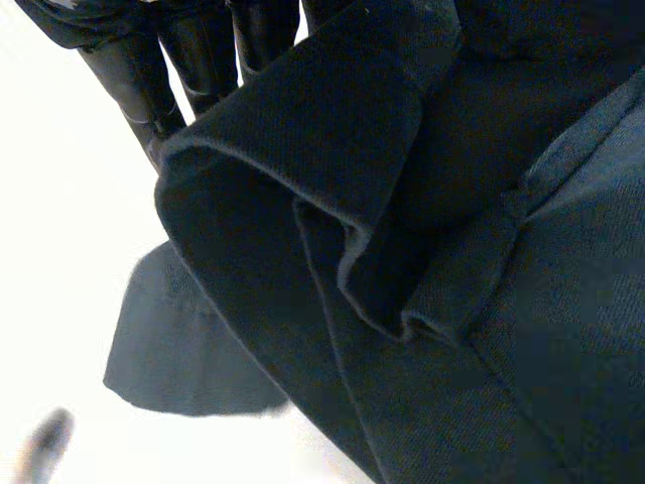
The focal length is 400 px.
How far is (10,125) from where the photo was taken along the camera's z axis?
0.412 m

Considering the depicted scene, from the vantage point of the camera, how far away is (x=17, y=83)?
42.8cm
